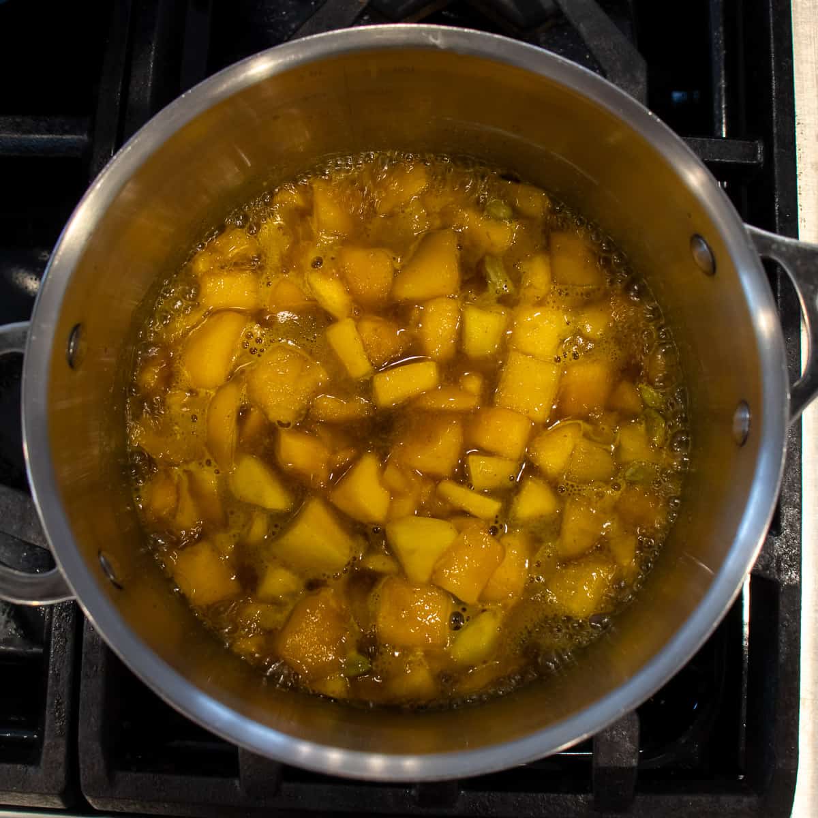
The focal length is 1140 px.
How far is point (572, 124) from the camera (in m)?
0.367
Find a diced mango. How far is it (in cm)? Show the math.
Position in the image: (224, 422)
Edges: (220, 466), (228, 380)
Apparent span = √((228 − 220)² + (466 − 380)²) = 86 px
Actual span ≈ 3.0 cm
Distance from the camera = focal length × actual span / apparent span = 1140 × 3.0 / 86 = 39.8 cm
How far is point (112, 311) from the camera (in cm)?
37.7
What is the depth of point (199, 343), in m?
0.395
